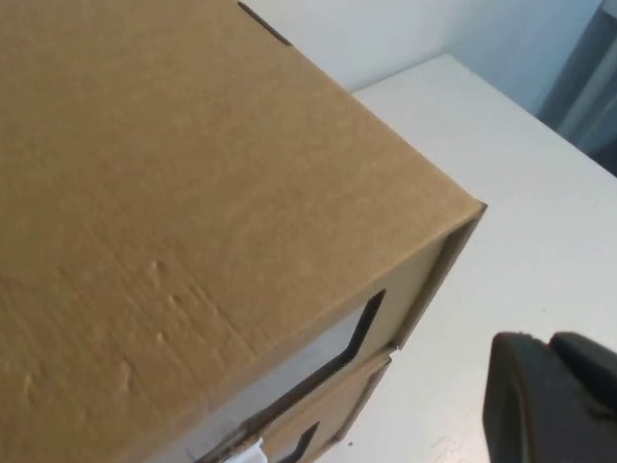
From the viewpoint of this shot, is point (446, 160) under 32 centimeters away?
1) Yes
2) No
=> 2
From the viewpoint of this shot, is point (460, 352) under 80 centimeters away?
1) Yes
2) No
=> 1
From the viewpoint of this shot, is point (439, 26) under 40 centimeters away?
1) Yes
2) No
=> 2
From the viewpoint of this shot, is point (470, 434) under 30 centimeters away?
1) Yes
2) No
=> 2
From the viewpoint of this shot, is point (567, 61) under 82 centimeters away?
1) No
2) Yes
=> 1
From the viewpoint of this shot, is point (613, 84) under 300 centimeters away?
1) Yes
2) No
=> 1
